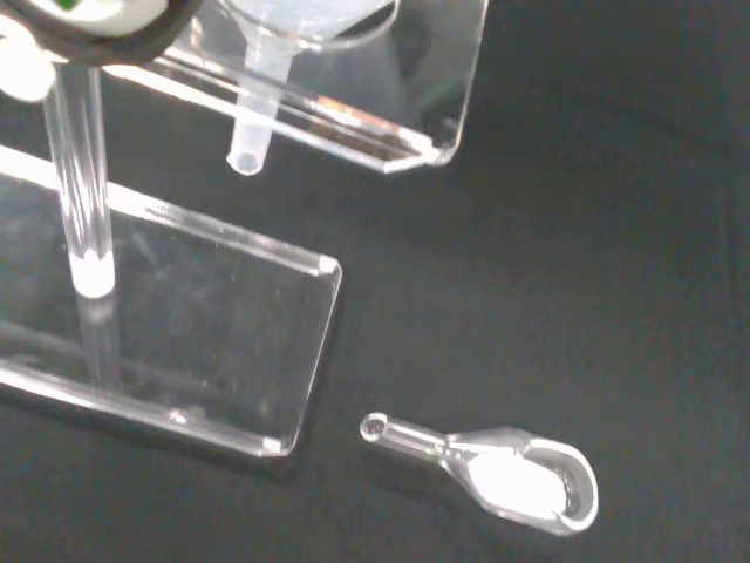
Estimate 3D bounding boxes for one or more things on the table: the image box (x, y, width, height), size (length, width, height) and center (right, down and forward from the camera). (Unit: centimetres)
- clear glass funnel: [360, 413, 239, 123]; [10.4, 3.3, 2.1]; [4.5, 7.8, 30.6] cm

